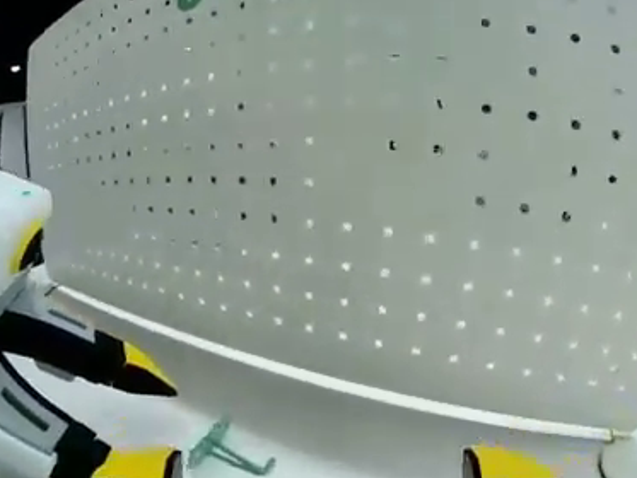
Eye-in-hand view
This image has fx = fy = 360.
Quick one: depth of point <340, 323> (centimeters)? 24.3 centimeters.
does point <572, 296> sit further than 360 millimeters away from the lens No.
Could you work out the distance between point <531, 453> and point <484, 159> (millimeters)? 191 millimeters.
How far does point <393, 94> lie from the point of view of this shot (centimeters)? 19.0 centimeters.
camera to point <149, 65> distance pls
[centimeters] 25.5 centimeters.
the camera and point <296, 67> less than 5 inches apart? No.
